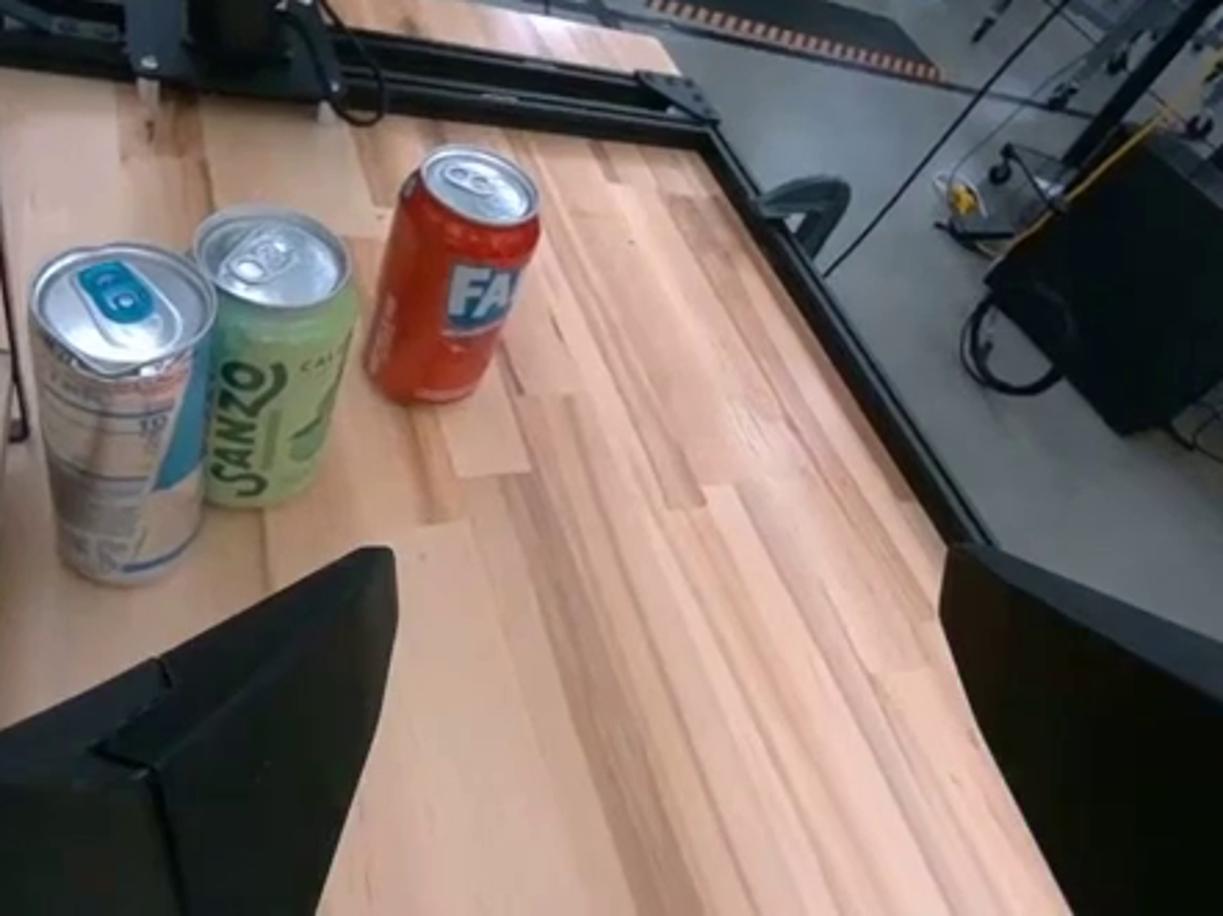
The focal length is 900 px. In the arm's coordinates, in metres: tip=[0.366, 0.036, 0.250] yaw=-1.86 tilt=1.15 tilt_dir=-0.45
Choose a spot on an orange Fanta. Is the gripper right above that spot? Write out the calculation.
Orange Fanta: at (452, 275)
Going straight down, the gripper lands: below the picture
Gap right in the picture ≈ -0.020 m
Gap up in the picture ≈ 0.263 m
Picture right, in the arm's axes = (cos(yaw), sin(yaw)) = (cos(-1.86), sin(-1.86)) = (-0.285, -0.958)
Picture up, in the arm's axes = (-sin(yaw), cos(yaw)) = (0.958, -0.285)
Move = gap right × picture right + gap up × picture up = -0.020 × (-0.285, -0.958) + 0.263 × (0.958, -0.285) = (0.258, -0.056) m
Target = tip + move = (0.366, 0.036) + (0.258, -0.056) = (0.624, -0.020) m
Distance to move = √(0.258² + (-0.056)²) = 0.264 m
Lined up (within 0.02 m)? 0.264 ≥ 0.02, so no
